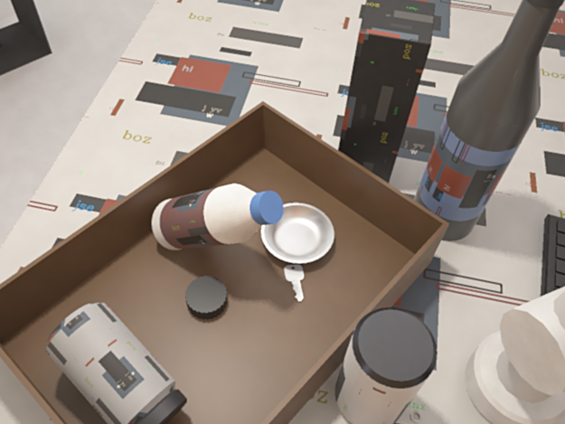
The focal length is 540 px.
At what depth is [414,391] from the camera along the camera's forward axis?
41.7cm

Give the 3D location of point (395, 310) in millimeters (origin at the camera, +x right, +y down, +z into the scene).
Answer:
(91, 79, 435)

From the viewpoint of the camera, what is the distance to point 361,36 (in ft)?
1.672

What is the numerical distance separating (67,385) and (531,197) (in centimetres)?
56.5

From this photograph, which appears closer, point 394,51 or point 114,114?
point 394,51

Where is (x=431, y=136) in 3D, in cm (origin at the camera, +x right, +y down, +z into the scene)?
(20.0, -10.1, 72.9)

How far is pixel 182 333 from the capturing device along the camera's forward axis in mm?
543

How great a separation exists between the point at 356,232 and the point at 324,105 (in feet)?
0.721

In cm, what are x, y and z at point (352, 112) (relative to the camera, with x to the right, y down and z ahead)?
(7.5, -10.7, 58.5)

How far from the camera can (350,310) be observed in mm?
565

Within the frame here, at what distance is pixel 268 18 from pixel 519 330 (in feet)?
2.104

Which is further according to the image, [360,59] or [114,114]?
[114,114]

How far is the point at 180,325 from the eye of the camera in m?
0.547

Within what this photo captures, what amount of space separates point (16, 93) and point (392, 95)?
5.444 feet

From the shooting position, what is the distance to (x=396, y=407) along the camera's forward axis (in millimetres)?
439

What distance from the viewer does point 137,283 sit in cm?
57.4

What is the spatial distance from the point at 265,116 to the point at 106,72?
1.452 m

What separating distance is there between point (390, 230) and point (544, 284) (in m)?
0.171

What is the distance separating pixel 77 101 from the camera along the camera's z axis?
182.4cm

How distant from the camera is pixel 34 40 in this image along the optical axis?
200.5 cm
